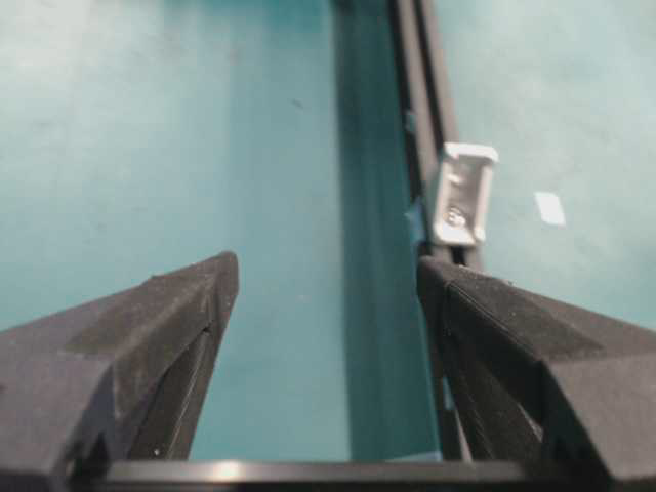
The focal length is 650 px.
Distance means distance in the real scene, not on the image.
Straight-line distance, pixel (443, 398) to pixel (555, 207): 14.3 centimetres.
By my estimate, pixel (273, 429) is 23.2 centimetres from the camera.
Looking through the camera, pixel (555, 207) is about 31.9 centimetres away.
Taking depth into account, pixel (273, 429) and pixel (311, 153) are 13.6 centimetres apart.
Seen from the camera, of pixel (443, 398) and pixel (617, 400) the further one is pixel (443, 398).
